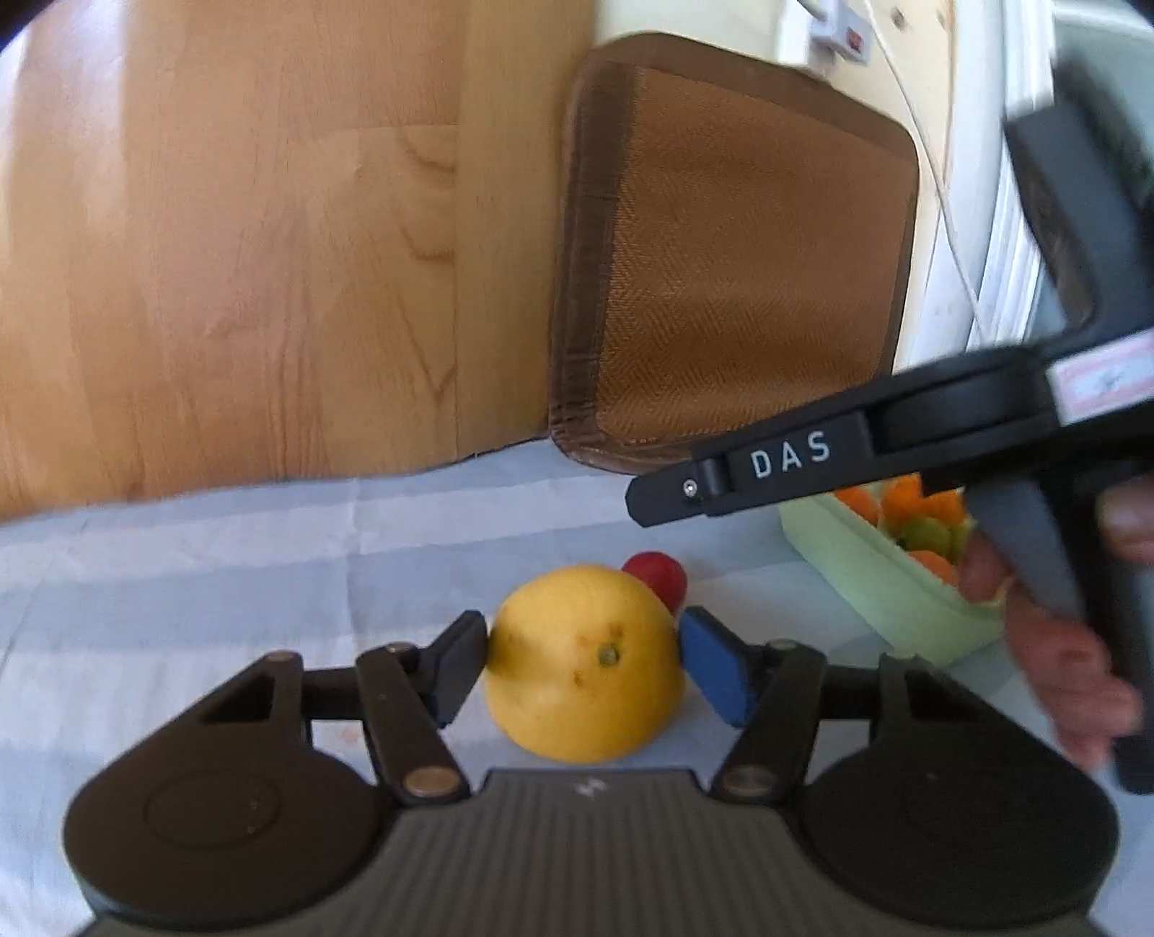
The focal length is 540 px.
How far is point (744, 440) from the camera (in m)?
0.12
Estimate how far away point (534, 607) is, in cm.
15.0
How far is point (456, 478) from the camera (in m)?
0.34
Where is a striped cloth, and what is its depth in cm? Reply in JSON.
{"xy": [290, 548], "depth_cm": 25.7}
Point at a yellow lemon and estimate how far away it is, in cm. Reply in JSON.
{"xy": [583, 672], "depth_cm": 13.8}
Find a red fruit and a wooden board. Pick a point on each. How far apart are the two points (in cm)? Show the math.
Red fruit: at (655, 567), depth ≈ 22.4 cm
Wooden board: at (278, 242), depth ≈ 25.0 cm
Difference across the image ≈ 27.5 cm
Depth difference = 25.0 − 22.4 = 2.6 cm
Distance = √(difference across the image² + depth difference²) = √(27.5² + 2.6²) = 27.6 cm
